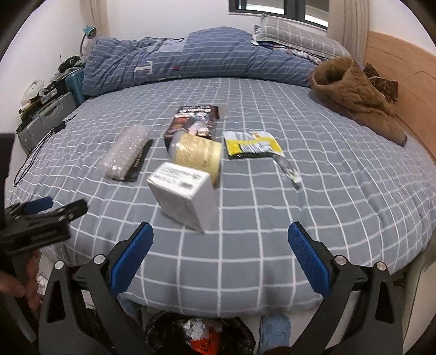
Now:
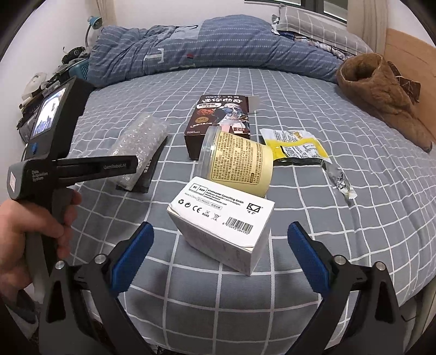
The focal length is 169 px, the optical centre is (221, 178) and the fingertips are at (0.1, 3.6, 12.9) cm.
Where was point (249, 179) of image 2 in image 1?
[202, 164]
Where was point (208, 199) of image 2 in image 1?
[171, 173]
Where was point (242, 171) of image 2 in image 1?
[197, 159]
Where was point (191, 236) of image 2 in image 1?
[162, 201]
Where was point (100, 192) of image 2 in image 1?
[100, 183]
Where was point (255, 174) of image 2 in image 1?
[207, 161]
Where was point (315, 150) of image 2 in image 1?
[269, 146]
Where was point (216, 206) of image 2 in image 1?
[175, 177]
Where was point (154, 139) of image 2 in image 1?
[143, 142]
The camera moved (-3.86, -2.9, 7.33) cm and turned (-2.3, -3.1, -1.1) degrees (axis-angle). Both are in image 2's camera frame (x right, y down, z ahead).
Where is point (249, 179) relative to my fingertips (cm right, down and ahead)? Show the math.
Same point in image 1: (202, 164)
Lens distortion: small
Without the rotation = (202, 164) rotated by (2.3, 3.1, 1.1) degrees = (211, 157)
Disparity in x = 211 − 249 = -38 px
Pixels from centre = 211 − 221 = -10 px
Depth = (focal length × move right − pixels from centre × move ahead) / disparity = (169 × (-3.86) − (-10) × 7.33) / (-38) = (-652.34 − (-73.3)) / (-38) = -579.04 / (-38) = 15.2 cm
Right of the camera = (x − centre x) × depth / focal length = (249 − 221) × 15.2 / 169 = 2.5 cm
Down from the camera = (y − centre y) × depth / focal length = (179 − 178) × 15.2 / 169 = 0.1 cm
Offset = (right, down, depth) − fingertips = (2.5, 0.1, 15.2) − (0.1, 3.6, 12.9) = (2.4, -3.5, 2.3) cm
If I closed now, would that point be between the fingertips? no
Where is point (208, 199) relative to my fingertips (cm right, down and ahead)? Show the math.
Same point in image 1: (171, 173)
Lens distortion: small
Without the rotation = (171, 173) rotated by (2.3, 3.1, 1.1) degrees = (181, 165)
Disparity in y = 165 − 199 = -34 px
Pixels from centre = 165 − 178 = -13 px
Depth = (focal length × move down − pixels from centre × move ahead) / disparity = (169 × (-2.9) − (-13) × 7.33) / (-34) = (-490.1 − (-95.29)) / (-34) = -394.81 / (-34) = 11.6 cm
Right of the camera = (x − centre x) × depth / focal length = (208 − 221) × 11.6 / 169 = -0.9 cm
Down from the camera = (y − centre y) × depth / focal length = (199 − 178) × 11.6 / 169 = 1.4 cm
Offset = (right, down, depth) − fingertips = (-0.9, 1.4, 11.6) − (0.1, 3.6, 12.9) = (-1.0, -2.2, -1.3) cm
If I closed now, would that point be between the fingertips? no
